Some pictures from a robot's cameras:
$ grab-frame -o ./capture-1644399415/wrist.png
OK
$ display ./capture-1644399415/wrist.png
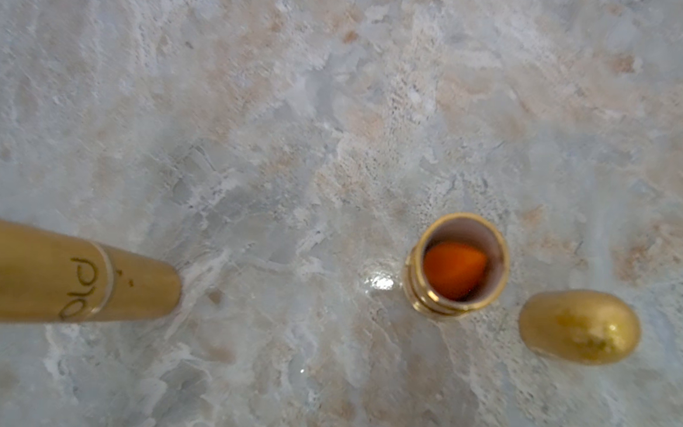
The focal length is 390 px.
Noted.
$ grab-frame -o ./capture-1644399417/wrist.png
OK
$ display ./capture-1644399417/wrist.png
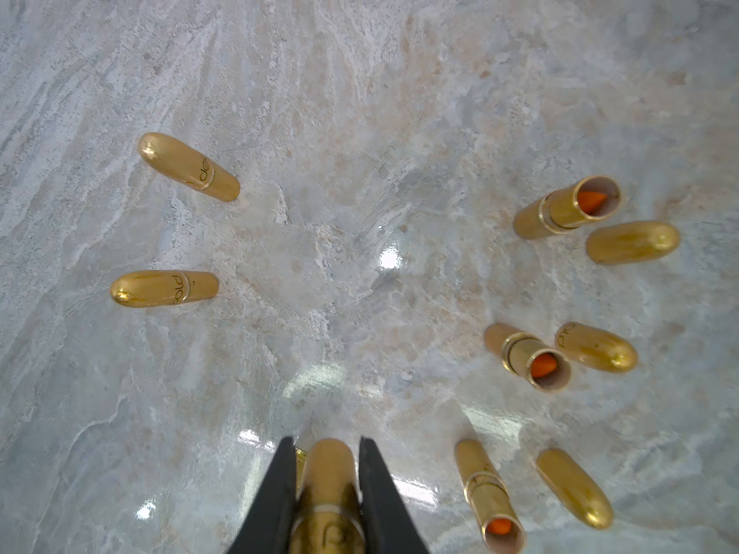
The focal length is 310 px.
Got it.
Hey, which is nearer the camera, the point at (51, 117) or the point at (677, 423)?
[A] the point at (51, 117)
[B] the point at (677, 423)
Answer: [B]
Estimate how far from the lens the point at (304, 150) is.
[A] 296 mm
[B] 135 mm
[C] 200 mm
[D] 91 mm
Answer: [C]
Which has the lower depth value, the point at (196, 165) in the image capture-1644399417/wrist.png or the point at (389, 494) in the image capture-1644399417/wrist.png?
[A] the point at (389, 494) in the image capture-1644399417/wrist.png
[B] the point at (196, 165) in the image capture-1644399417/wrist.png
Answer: [A]
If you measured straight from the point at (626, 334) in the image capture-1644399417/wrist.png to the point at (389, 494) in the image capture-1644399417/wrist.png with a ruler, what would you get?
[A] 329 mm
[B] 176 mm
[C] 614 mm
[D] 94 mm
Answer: [B]
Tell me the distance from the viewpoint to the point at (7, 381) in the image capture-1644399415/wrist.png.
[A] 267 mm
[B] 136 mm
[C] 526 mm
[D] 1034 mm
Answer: [B]
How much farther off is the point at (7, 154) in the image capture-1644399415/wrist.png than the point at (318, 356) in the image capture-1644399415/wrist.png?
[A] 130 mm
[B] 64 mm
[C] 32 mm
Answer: [C]
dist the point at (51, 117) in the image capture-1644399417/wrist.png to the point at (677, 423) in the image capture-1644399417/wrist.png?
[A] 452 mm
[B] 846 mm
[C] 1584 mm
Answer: [A]
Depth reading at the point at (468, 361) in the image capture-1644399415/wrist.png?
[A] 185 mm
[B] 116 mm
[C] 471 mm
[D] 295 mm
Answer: [B]
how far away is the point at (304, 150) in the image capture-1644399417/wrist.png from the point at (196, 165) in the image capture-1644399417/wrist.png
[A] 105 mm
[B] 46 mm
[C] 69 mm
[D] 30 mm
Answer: [C]
